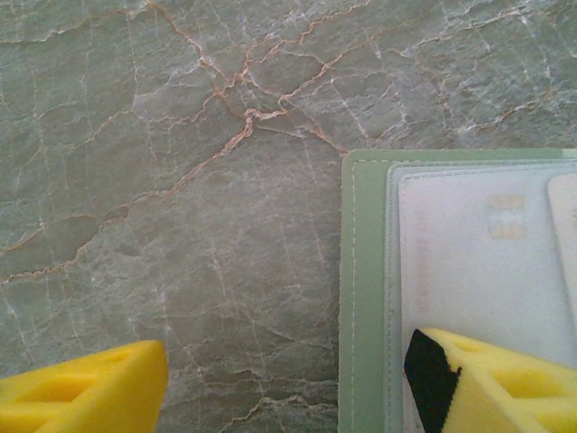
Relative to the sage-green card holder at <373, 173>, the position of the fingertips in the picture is lower.
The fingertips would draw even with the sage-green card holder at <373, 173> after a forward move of 0.03 m.
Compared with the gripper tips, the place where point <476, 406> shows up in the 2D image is lower.
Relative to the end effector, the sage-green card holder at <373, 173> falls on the right.
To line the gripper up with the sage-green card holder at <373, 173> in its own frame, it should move 0.03 m to the right and 0.04 m up.
